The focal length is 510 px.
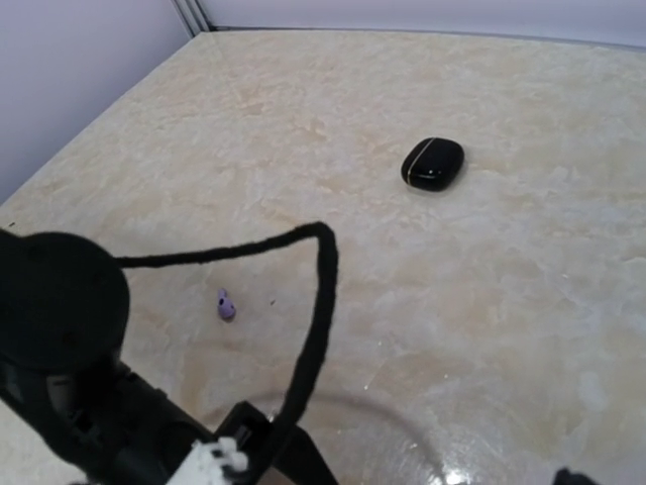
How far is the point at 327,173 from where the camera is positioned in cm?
48.6

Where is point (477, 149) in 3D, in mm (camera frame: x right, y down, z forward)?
(141, -83, 440)

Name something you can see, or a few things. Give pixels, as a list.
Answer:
- black cable (321,303)

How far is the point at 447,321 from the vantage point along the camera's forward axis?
0.337 meters

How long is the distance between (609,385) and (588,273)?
8.3 cm

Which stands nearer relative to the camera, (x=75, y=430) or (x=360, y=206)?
(x=75, y=430)

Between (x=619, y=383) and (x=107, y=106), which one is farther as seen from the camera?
(x=107, y=106)

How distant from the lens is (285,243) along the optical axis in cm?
44.1

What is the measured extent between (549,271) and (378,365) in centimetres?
13.4

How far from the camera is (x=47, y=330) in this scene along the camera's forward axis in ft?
0.548

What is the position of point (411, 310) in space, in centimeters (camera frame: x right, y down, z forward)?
(6.5, 4.7, 35.3)

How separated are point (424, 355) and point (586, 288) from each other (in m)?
0.117

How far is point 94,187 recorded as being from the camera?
2.078 feet

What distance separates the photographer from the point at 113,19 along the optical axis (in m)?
0.820

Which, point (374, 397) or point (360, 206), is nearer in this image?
point (374, 397)

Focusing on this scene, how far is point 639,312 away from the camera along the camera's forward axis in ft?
0.954

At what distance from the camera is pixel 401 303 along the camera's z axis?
1.178 feet
